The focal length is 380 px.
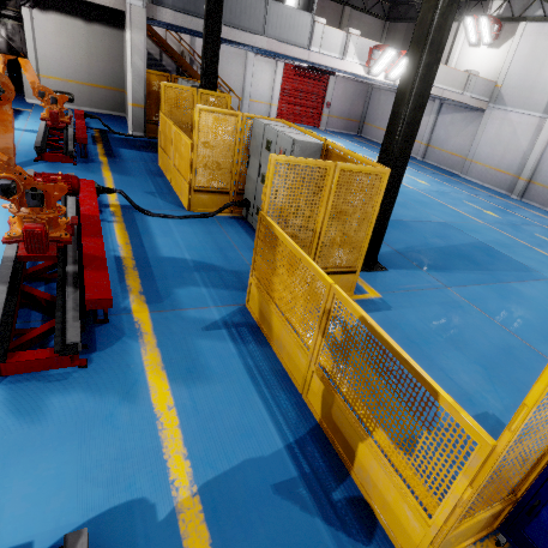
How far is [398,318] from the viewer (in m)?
6.32

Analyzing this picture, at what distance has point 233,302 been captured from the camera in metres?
5.96

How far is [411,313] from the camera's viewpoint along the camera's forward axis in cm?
655

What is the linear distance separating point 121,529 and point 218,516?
71cm

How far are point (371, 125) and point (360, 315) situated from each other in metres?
31.3

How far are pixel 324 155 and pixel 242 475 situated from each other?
5.88 metres

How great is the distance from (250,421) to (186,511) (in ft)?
3.51

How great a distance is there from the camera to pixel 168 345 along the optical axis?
4.85 m

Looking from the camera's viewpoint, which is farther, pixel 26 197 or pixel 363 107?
pixel 363 107

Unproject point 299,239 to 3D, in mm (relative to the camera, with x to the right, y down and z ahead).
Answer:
(436, -536, 6157)

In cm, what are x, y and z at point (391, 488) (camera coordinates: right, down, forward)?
(99, 180, 302)

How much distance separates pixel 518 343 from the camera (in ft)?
20.3

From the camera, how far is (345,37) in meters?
16.9

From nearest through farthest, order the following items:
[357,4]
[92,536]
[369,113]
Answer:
1. [92,536]
2. [357,4]
3. [369,113]

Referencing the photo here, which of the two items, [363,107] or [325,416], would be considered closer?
[325,416]

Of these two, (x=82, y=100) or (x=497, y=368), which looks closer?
(x=497, y=368)

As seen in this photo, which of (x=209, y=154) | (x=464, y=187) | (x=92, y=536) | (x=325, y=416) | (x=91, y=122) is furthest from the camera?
(x=464, y=187)

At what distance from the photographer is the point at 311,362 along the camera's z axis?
4.17 meters

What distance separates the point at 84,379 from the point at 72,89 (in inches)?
669

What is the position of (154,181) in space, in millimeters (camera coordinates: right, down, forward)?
(-3077, -2387, 10692)

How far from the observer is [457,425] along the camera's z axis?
428 cm

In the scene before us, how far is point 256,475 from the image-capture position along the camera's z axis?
3408 mm

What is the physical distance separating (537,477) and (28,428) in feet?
14.2
